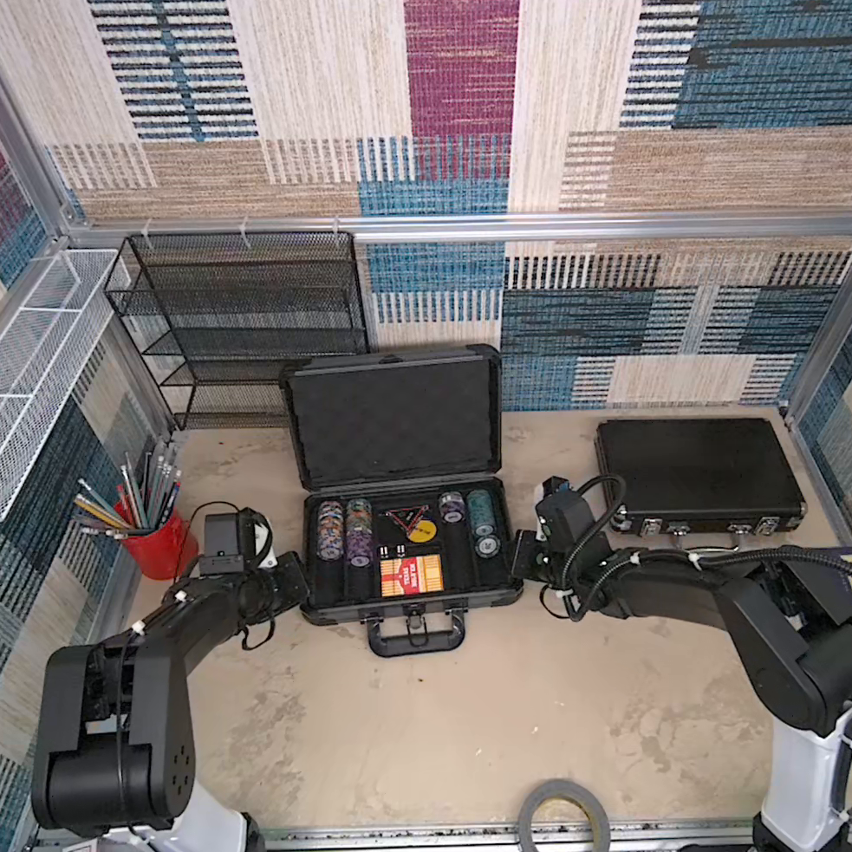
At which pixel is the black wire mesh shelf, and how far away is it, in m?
(193, 295), 1.062 m
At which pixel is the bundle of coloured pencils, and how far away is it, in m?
(145, 498), 0.978 m
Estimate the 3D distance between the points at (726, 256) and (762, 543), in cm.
45.6
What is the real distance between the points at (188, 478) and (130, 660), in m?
0.704
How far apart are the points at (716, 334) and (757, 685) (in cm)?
75.9
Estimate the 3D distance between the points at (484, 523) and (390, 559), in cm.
15.7
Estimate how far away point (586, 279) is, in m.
1.064
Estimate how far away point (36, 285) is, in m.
0.857
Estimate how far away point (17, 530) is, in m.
0.855
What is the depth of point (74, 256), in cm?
94.8
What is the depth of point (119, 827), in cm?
46.0
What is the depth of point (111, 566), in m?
1.085
